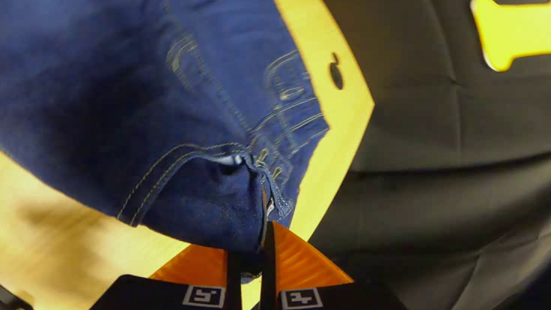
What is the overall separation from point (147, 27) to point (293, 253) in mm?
195

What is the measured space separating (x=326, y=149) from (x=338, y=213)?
44.3 centimetres

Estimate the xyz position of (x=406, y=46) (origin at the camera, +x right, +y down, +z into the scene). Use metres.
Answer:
(0.270, -0.228, 0.377)

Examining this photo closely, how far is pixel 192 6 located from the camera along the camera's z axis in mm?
176

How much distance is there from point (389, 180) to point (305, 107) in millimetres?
501

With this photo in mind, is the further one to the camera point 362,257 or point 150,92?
point 362,257

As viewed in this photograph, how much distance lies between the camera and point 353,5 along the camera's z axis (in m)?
0.368

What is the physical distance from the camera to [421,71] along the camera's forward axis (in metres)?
0.404

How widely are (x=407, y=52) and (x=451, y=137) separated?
265 millimetres

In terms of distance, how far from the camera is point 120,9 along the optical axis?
0.119 m

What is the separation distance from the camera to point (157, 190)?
12.2 centimetres

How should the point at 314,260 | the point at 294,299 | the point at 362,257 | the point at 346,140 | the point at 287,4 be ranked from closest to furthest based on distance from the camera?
the point at 294,299
the point at 314,260
the point at 287,4
the point at 346,140
the point at 362,257

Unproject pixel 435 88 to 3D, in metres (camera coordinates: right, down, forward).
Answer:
(0.349, -0.142, 0.413)

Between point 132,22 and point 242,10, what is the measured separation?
150mm

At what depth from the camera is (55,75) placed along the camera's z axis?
0.094m

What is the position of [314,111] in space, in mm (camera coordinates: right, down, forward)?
(51, -62, 306)

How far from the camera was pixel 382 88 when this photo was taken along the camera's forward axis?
1.652 feet

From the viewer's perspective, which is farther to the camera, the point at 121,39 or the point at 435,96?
the point at 435,96

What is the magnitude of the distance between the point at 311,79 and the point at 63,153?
11.98 inches

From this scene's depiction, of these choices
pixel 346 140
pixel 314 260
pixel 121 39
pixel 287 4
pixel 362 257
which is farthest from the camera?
pixel 362 257

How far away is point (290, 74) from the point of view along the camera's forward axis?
0.931ft

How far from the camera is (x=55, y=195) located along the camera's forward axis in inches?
4.06

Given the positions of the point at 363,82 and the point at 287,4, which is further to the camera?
the point at 363,82
